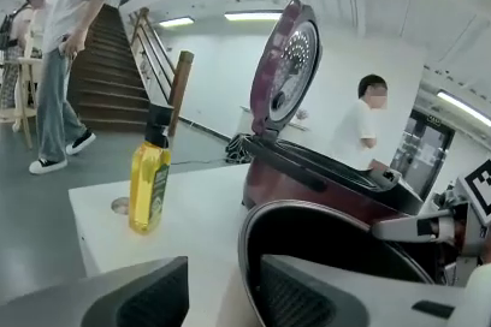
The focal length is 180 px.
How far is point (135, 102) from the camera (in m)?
2.58
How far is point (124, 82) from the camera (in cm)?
260.4
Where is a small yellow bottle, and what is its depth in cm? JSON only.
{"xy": [152, 156], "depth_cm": 24.5}
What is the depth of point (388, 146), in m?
2.00
